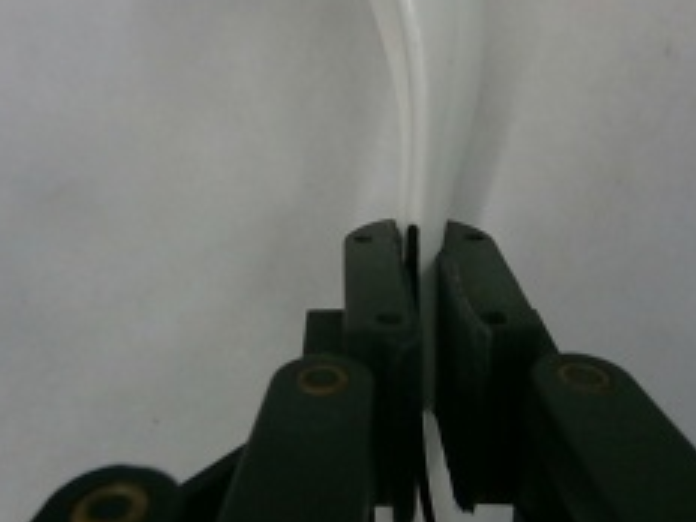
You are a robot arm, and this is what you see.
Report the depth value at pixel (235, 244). Around 12 centimetres
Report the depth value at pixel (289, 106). Around 12 centimetres
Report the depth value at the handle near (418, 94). Around 10 centimetres
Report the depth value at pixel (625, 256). Around 12 centimetres
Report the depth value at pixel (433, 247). Around 9 centimetres
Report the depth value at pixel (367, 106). Around 12 centimetres
